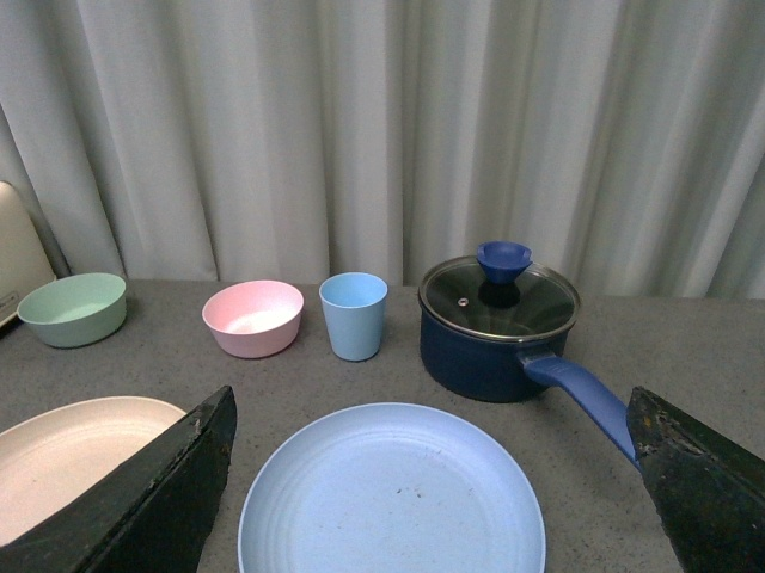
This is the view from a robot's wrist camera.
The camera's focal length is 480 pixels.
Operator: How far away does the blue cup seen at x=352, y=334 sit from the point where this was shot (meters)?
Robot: 0.535 meters
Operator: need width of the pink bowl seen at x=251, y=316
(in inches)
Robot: 4.5 inches
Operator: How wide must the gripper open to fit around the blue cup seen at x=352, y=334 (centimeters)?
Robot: 6.5 centimeters
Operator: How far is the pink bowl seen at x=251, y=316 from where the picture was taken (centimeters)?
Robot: 62.4 centimeters
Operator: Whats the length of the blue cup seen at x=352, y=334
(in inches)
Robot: 4.2 inches
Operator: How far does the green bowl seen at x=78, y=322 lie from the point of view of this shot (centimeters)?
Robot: 56.2 centimeters
